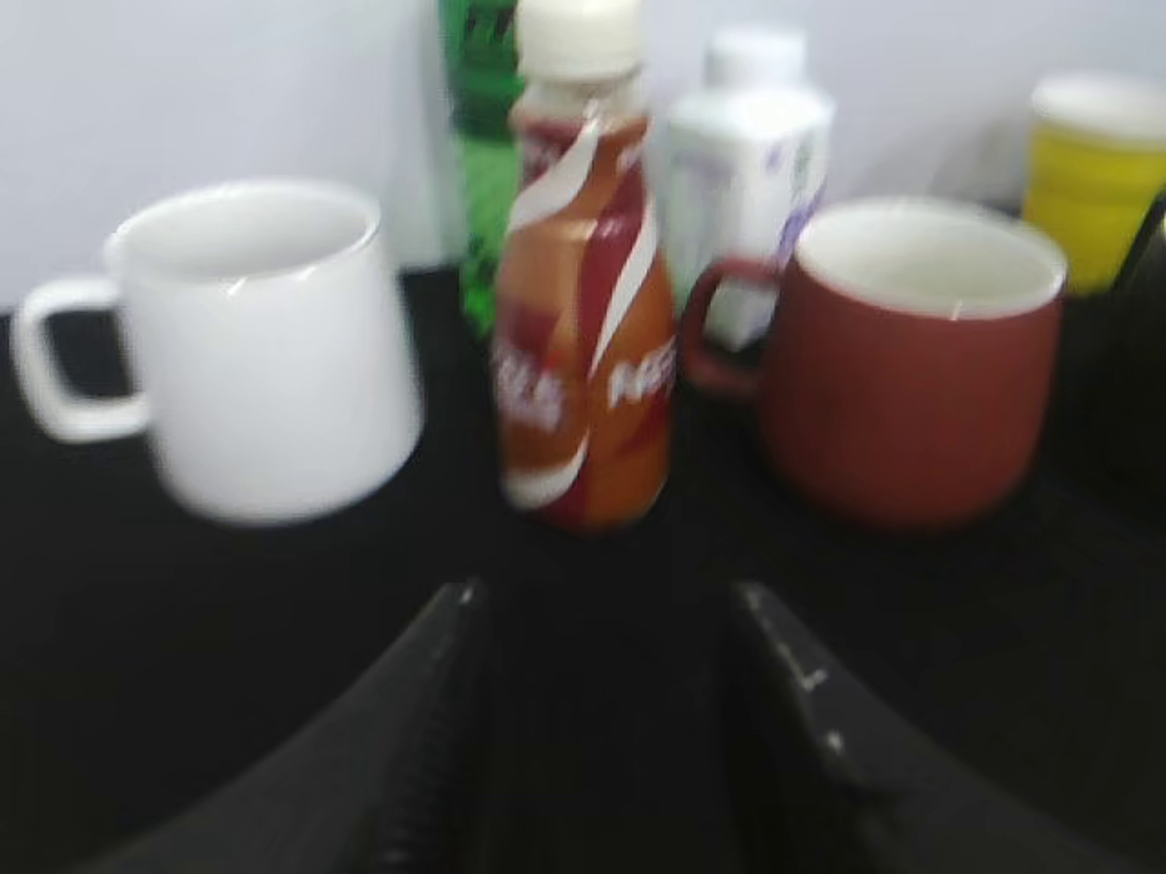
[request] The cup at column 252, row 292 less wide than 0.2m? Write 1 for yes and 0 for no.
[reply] 1
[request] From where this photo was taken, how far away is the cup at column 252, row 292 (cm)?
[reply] It's 25.3cm away.
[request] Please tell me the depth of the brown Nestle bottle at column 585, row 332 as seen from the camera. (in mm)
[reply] Somewhere near 247mm.
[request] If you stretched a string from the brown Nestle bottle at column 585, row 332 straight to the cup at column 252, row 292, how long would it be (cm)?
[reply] Roughly 9.4cm in a straight line.
